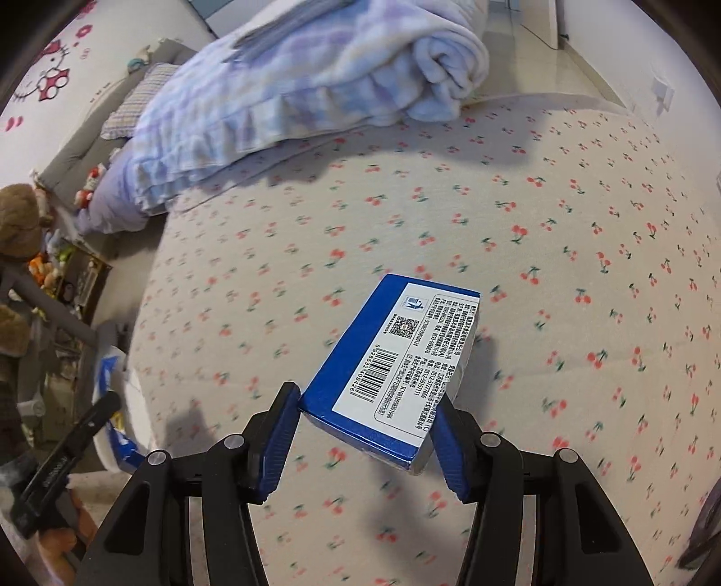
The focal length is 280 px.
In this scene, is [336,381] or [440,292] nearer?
[336,381]

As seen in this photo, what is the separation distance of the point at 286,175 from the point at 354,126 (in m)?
0.10

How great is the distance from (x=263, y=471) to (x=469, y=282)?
0.17m

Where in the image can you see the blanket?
(325, 77)

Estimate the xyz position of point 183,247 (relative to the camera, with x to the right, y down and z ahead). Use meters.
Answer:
(-0.248, -0.097, 0.317)

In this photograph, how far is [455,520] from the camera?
5.36 inches

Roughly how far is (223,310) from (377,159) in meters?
0.22

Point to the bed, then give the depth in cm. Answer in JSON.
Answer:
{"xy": [541, 253], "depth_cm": 17.1}

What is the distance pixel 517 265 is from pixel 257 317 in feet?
0.71

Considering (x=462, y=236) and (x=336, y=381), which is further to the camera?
(x=462, y=236)

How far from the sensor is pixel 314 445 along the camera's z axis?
183mm

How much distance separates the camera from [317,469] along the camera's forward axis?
0.577 ft

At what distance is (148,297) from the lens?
316mm

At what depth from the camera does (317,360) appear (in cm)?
20.2

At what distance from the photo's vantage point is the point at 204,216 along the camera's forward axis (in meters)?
0.32

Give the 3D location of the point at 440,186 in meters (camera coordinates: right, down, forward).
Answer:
(0.067, -0.114, 0.216)

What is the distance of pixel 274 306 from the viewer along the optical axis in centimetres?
23.1

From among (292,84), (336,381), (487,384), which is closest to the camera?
(336,381)

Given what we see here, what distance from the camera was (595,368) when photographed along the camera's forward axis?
135 millimetres
